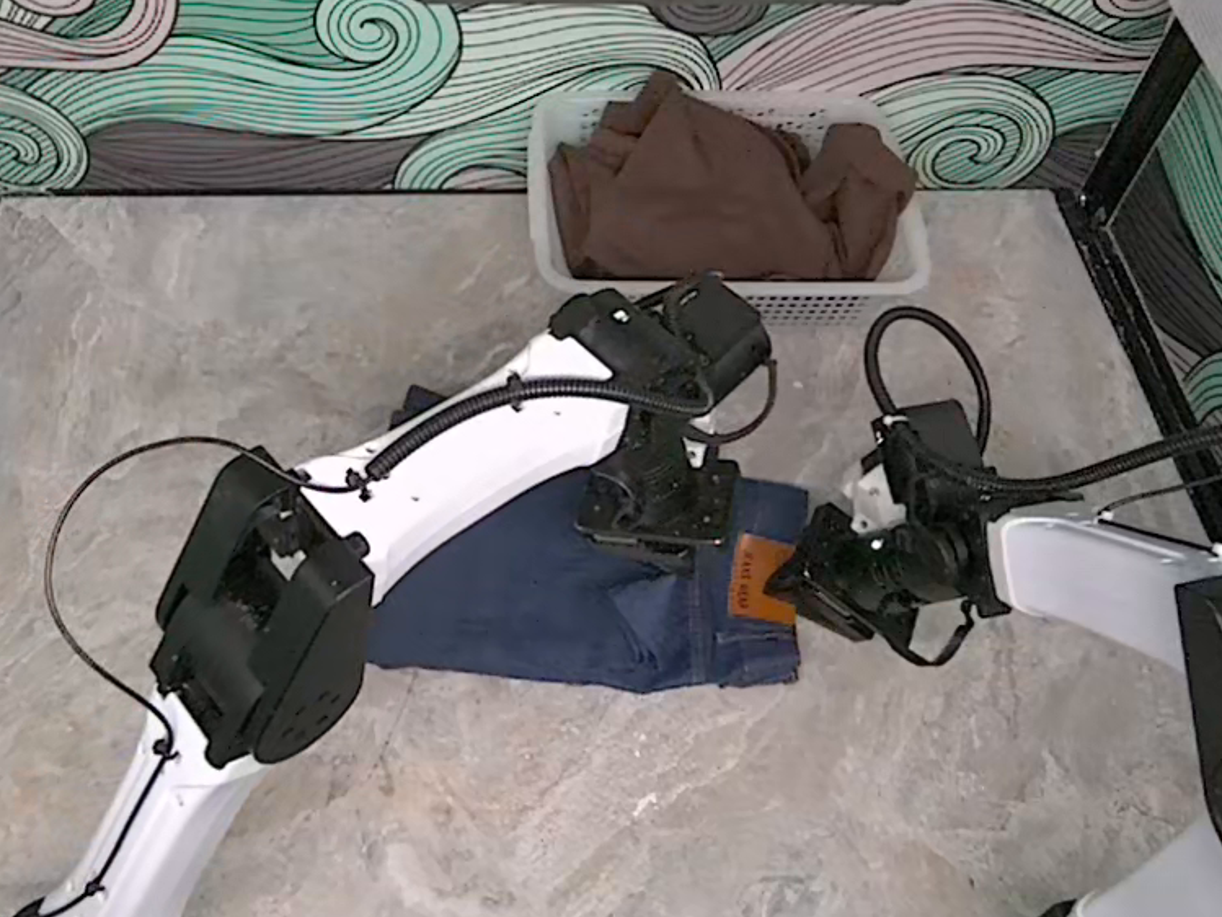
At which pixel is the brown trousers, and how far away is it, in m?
(671, 181), 1.135 m
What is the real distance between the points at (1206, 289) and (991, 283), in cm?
18.9
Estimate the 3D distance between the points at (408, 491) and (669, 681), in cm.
40.7
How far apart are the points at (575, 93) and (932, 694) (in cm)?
64.3
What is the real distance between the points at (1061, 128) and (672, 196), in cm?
44.6
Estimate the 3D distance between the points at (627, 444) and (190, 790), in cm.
28.5
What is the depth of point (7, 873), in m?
0.821
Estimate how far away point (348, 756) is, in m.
0.869
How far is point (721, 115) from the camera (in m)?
1.205
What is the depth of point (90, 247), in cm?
121.0
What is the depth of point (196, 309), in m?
1.155
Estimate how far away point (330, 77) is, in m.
1.184
